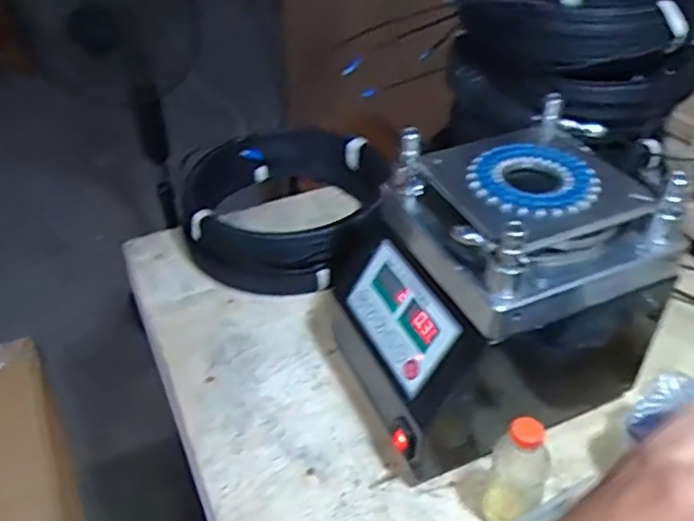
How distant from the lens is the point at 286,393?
0.77 metres

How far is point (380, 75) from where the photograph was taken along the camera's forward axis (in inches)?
57.02

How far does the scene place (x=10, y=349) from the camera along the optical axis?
1.02 m

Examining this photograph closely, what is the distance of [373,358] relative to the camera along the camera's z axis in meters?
0.83

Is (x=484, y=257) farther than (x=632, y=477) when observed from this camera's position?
Yes

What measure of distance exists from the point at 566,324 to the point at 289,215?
519 millimetres

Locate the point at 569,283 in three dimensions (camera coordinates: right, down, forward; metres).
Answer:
(0.198, 0.020, 0.581)

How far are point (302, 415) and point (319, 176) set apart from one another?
0.50m

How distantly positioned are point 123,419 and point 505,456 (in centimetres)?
127.1

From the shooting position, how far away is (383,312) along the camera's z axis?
2.227 ft

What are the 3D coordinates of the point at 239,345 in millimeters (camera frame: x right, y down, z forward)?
(-138, 109, 837)

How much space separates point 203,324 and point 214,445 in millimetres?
201

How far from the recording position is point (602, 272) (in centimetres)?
59.3

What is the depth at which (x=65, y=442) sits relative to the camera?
59.54 inches

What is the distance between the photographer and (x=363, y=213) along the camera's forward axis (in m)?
0.87

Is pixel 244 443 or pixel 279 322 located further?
pixel 279 322

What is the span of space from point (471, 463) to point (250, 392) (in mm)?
267

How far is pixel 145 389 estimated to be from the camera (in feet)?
5.48

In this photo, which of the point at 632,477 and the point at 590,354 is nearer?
the point at 632,477

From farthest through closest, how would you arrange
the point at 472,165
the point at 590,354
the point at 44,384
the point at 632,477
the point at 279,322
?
the point at 44,384 → the point at 279,322 → the point at 590,354 → the point at 472,165 → the point at 632,477

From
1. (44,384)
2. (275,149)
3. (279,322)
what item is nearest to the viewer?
(279,322)

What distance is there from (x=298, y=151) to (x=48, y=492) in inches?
41.44

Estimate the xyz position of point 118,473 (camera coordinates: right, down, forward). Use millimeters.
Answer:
(-577, 538, 1645)
